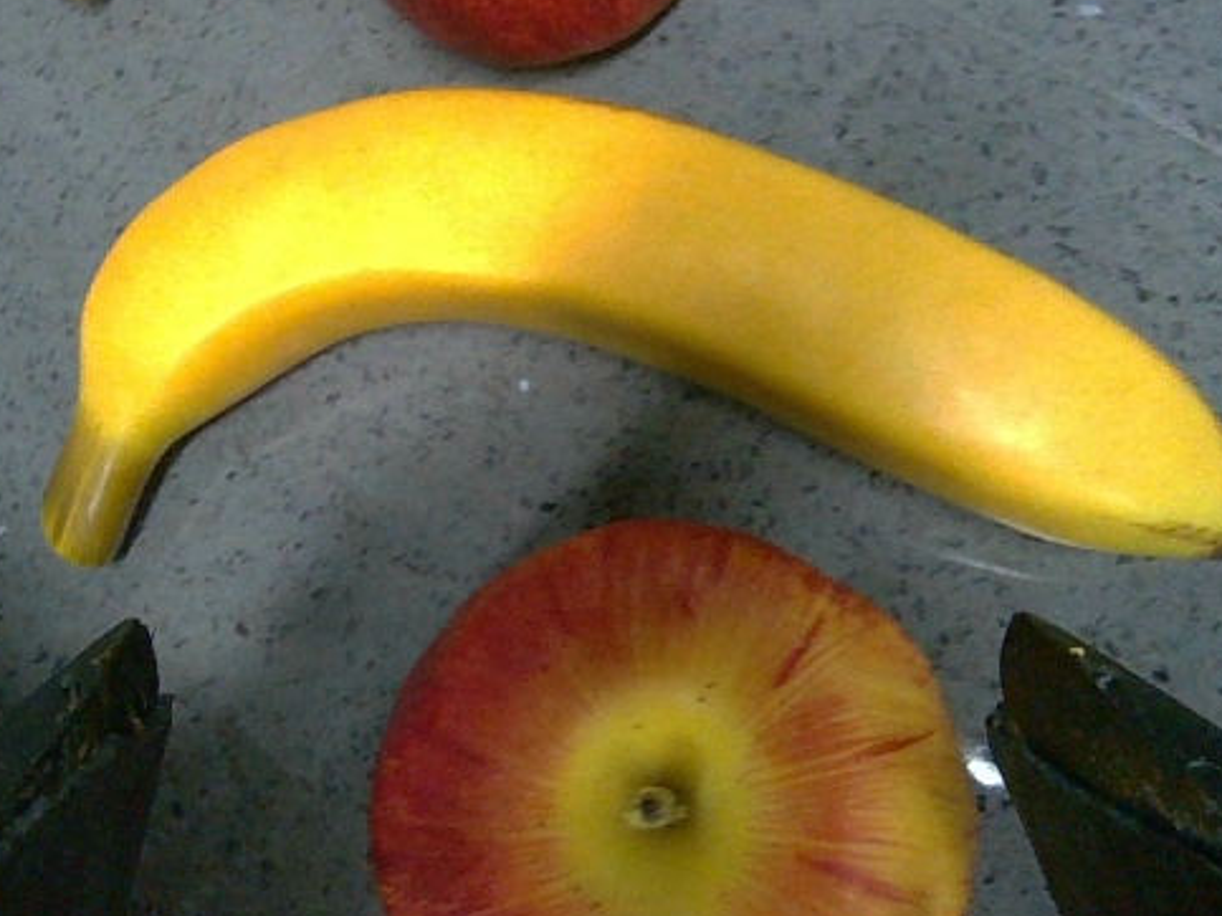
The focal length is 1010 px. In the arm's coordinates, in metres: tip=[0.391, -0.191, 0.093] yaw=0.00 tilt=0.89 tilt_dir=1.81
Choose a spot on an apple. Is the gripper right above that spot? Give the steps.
Apple: at (671, 798)
Spot straight below the gripper: (570, 642)
Gap right in the picture ~ 0.010 m
Gap up in the picture ~ -0.016 m
Picture right, in the arm's axes = (cos(yaw), sin(yaw)) = (cos(0.00), sin(0.00)) = (1.000, 0.000)
Picture up, in the arm's axes = (-sin(yaw), cos(yaw)) = (0.000, 1.000)
Move = gap right * picture right + gap up * picture up = 0.010 * (1.000, 0.000) + (-0.016) * (0.000, 1.000) = (0.010, -0.016) m
Target = tip + move = (0.391, -0.191) + (0.010, -0.016) = (0.401, -0.207) m
Length of the move = sqrt(0.010**2 + (-0.016)**2) = 0.019 m
Lined up (within 0.02 m)? 0.019 < 0.02, so yes
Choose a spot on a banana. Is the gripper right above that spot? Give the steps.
Banana: at (671, 292)
Spot straight below the gripper: (570, 642)
Gap right in the picture ~ 0.011 m
Gap up in the picture ~ 0.054 m
Picture right, in the arm's axes = (cos(yaw), sin(yaw)) = (cos(0.00), sin(0.00)) = (1.000, 0.000)
Picture up, in the arm's axes = (-sin(yaw), cos(yaw)) = (0.000, 1.000)
Move = gap right * picture right + gap up * picture up = 0.011 * (1.000, 0.000) + 0.054 * (0.000, 1.000) = (0.011, 0.054) m
Target = tip + move = (0.391, -0.191) + (0.011, 0.054) = (0.402, -0.137) m
Length of the move = sqrt(0.011**2 + 0.054**2) = 0.055 m
Lined up (within 0.02 m)? 0.055 >= 0.02, so no
